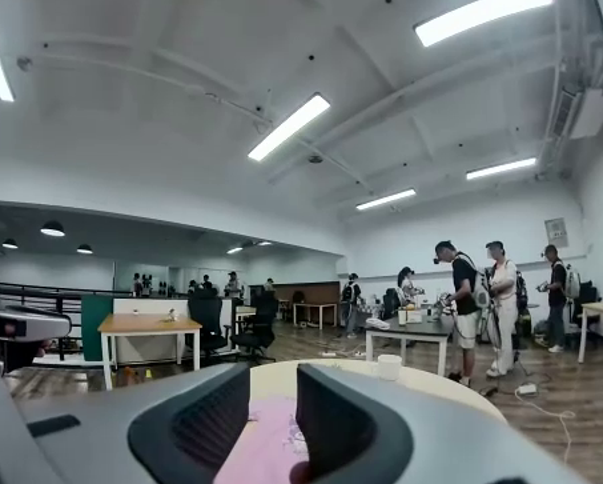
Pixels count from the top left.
<question>The spot at pixel (x=348, y=111) or the spot at pixel (x=304, y=231): which one is nearer the camera?</question>
<answer>the spot at pixel (x=348, y=111)</answer>
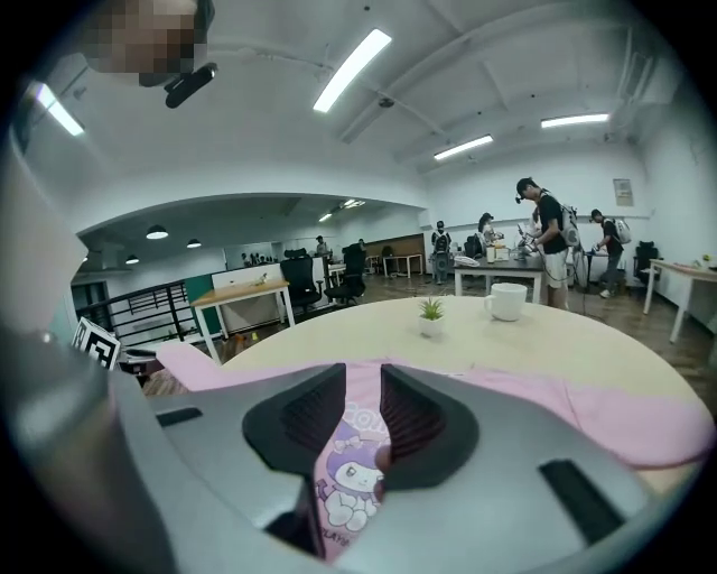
<question>The spot at pixel (x=285, y=186) or the spot at pixel (x=371, y=351): which one is nearer the camera?</question>
<answer>the spot at pixel (x=371, y=351)</answer>
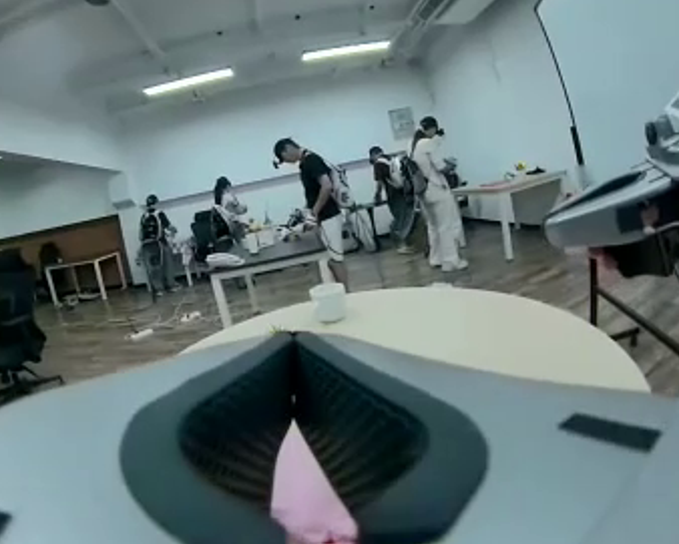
<question>The spot at pixel (x=382, y=334) or the spot at pixel (x=17, y=263): which one is nearer the camera?</question>
<answer>the spot at pixel (x=382, y=334)</answer>
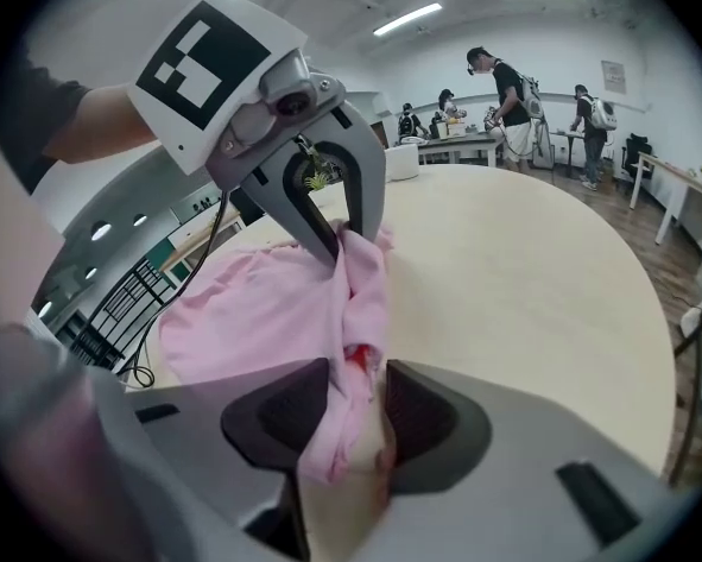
<question>The spot at pixel (x=279, y=159) or the spot at pixel (x=402, y=247): which one is nearer the camera?</question>
<answer>the spot at pixel (x=279, y=159)</answer>
